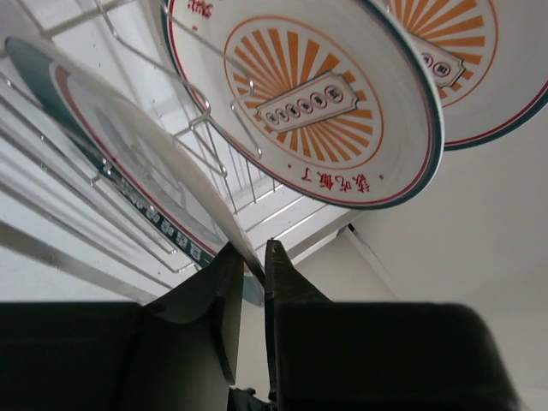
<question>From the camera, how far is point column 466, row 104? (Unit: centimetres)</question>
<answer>approximately 23.4 centimetres</answer>
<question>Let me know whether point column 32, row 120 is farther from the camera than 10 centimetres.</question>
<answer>yep</answer>
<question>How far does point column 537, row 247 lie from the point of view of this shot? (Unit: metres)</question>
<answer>approximately 0.490 metres</answer>
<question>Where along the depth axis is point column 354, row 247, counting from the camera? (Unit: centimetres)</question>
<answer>approximately 112.0 centimetres</answer>
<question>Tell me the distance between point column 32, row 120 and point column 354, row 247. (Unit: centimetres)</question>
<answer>approximately 102.2 centimetres</answer>
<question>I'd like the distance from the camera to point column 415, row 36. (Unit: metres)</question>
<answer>approximately 0.218 metres</answer>
